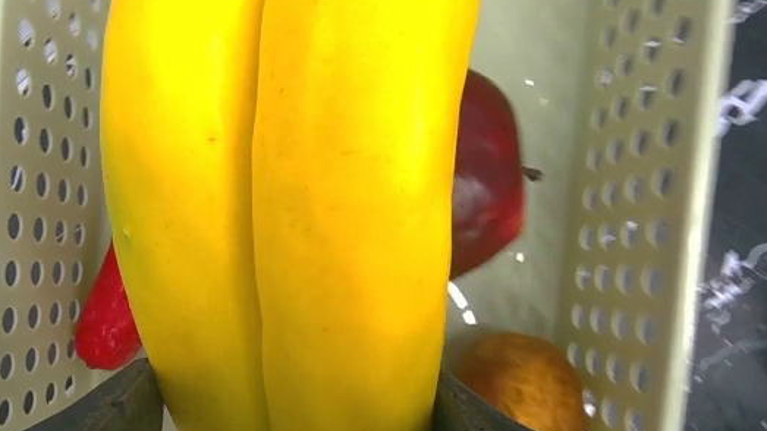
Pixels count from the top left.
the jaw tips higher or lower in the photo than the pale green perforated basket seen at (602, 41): lower
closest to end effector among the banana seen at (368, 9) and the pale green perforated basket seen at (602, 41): the banana
